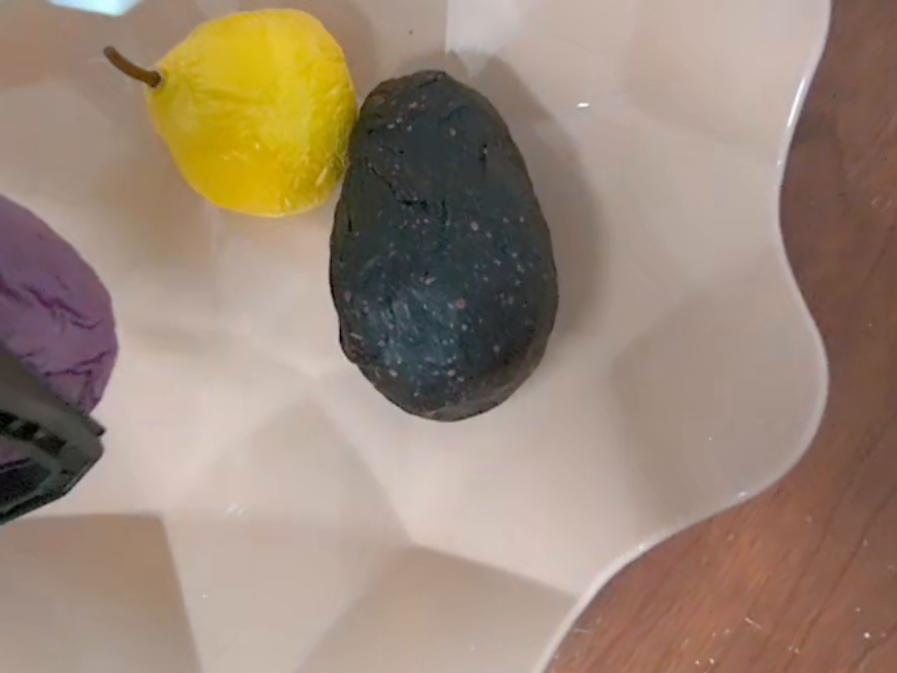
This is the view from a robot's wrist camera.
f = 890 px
To line the dark avocado up vertically with the yellow fruit @ x=248, y=116 in the picture, must the dark avocado slide to the right?
(A) yes
(B) no
Answer: B
A person stands in front of the camera, facing it. Which of their hands, right or left, is nearer to the pale pink bowl @ x=729, y=423?
(A) left
(B) right
Answer: A
If a grasp were aimed at the exact centre of this view, on which side of the gripper would the yellow fruit @ x=248, y=116 be, right or left?
(A) left
(B) right
Answer: A
